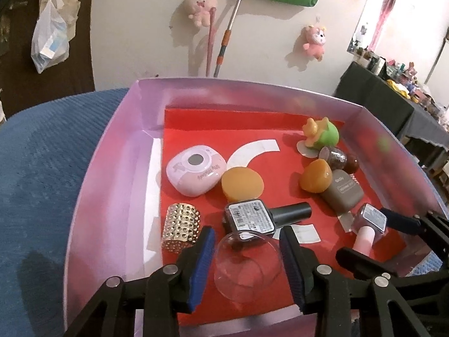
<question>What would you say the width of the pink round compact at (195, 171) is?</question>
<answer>~4.9 cm.</answer>
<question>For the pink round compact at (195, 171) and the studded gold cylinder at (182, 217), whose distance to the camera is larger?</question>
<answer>The pink round compact.</answer>
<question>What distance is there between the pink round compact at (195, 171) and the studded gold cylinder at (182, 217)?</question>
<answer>~4.2 cm.</answer>
